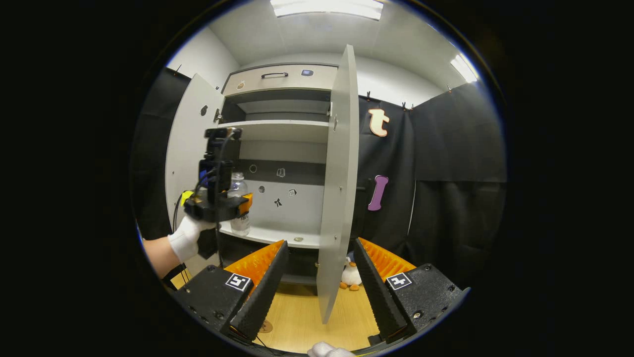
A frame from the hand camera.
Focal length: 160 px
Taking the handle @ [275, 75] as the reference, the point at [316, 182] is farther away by 11.3 inches.
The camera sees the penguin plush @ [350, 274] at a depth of 26.3 inches.
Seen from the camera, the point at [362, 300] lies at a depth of 22.0 inches.
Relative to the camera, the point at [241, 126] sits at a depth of 17.6 inches.
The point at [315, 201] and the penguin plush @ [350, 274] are 17.0 inches apart.
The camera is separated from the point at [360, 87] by 43.6 inches.
